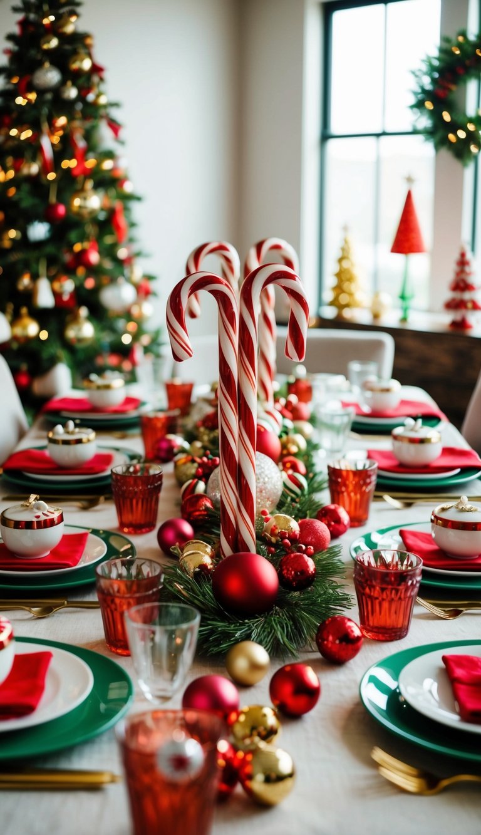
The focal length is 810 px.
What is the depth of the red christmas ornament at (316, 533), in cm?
114.5
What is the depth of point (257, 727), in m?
0.694
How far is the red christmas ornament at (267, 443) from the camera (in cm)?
147.0
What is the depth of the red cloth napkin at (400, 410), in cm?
210.5
